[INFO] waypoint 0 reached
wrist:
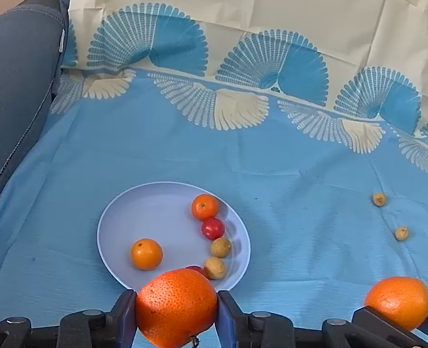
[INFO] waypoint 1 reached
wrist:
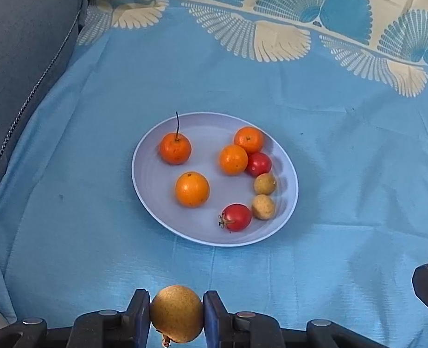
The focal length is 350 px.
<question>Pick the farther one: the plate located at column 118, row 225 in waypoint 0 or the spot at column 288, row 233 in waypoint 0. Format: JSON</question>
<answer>{"estimate": "spot at column 288, row 233 in waypoint 0"}</answer>
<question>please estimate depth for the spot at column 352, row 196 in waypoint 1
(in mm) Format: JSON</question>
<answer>{"estimate_mm": 429}</answer>
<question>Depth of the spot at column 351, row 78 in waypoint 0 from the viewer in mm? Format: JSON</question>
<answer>{"estimate_mm": 767}</answer>
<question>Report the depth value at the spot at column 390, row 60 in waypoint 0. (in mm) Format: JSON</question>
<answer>{"estimate_mm": 745}</answer>
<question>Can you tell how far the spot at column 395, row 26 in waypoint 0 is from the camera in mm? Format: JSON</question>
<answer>{"estimate_mm": 702}</answer>
